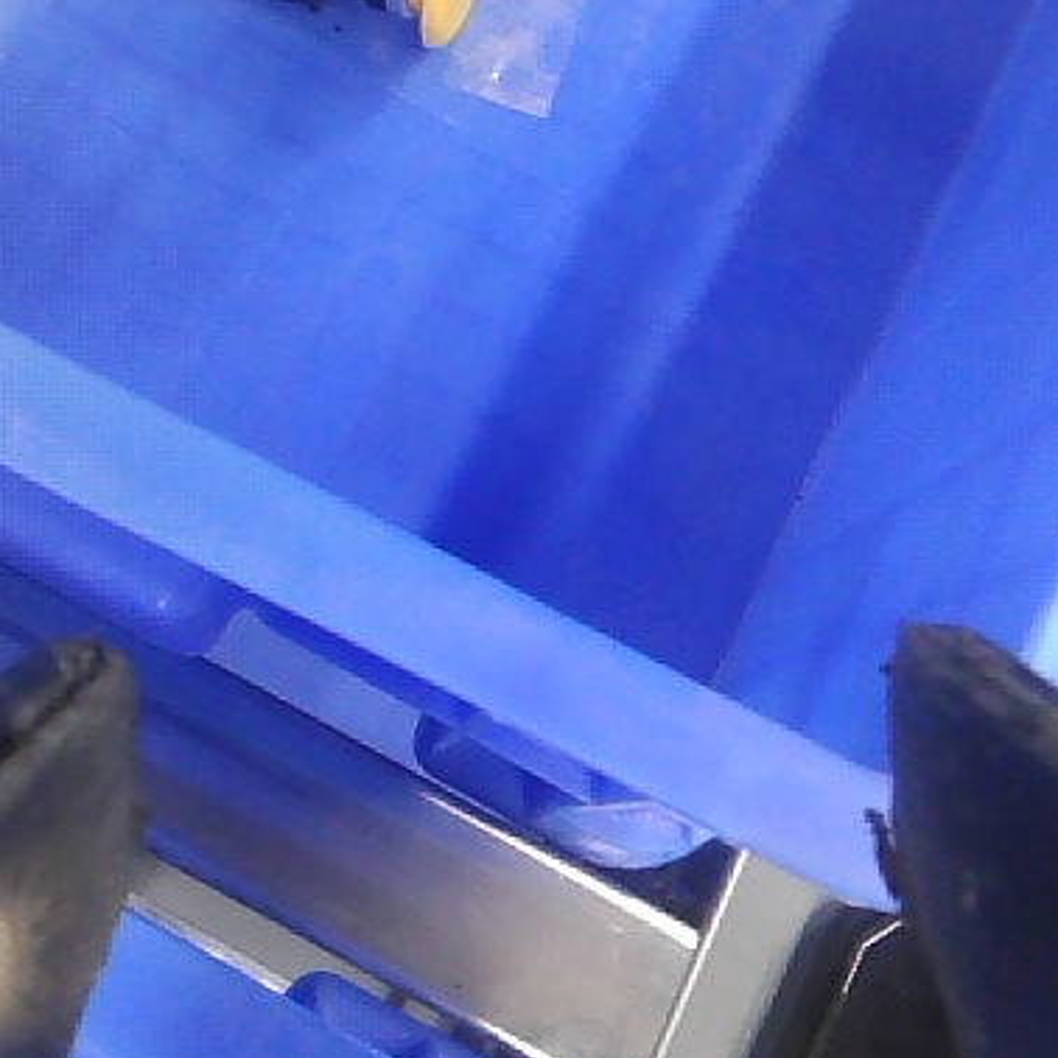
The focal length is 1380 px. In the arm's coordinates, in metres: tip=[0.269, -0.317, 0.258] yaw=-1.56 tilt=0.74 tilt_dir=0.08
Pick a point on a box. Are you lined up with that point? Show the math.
Box: pixel (438, 611)
Where the gripper would land if lowered straight down: (514, 896)
Error right in the picture ≈ -0.008 m
Error up in the picture ≈ 0.027 m
Picture right, in the arm's axes = (cos(yaw), sin(yaw)) = (cos(-1.56), sin(-1.56)) = (0.011, -1.000)
Picture up, in the arm's axes = (-sin(yaw), cos(yaw)) = (1.000, 0.011)
Move = error right × picture right + error up × picture up = -0.008 × (0.011, -1.000) + 0.027 × (1.000, 0.011) = (0.027, 0.008) m
Target = tip + move = (0.269, -0.317) + (0.027, 0.008) = (0.296, -0.309) m
Distance to move = √(0.027² + 0.008²) = 0.028 m
Lined up (within 0.02 m)? 0.028 ≥ 0.02, so no
